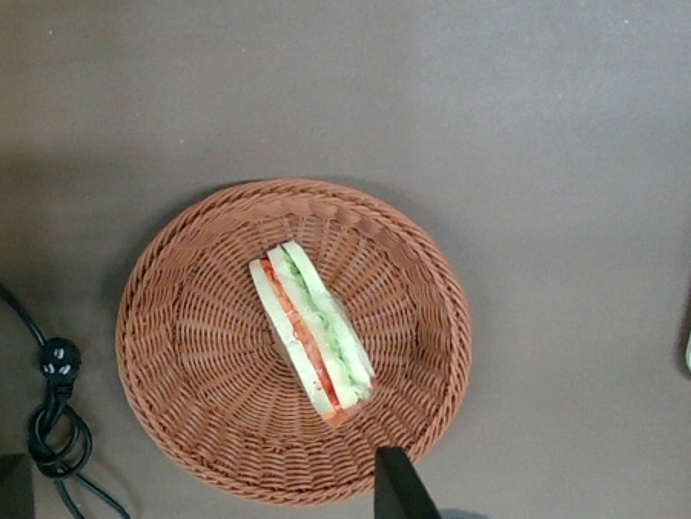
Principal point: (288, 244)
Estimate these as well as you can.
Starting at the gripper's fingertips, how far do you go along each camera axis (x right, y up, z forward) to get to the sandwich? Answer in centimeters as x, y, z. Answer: (3.2, -1.1, 28.6)
